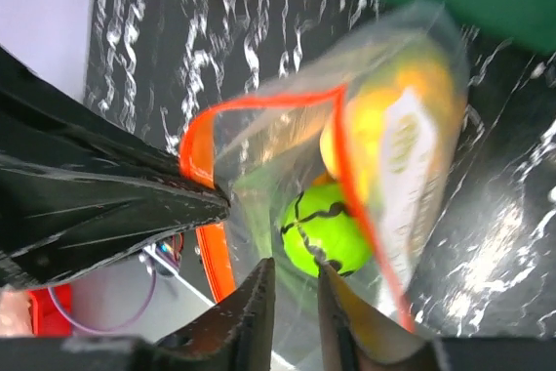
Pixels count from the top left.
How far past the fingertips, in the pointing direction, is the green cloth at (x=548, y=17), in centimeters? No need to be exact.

21

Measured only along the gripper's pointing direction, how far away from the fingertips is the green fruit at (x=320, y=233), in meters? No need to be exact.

0.10

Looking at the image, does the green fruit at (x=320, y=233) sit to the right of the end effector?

yes

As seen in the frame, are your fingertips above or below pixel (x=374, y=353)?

above

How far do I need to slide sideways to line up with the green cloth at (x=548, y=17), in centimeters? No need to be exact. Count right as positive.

19

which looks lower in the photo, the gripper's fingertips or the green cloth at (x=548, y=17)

the gripper's fingertips

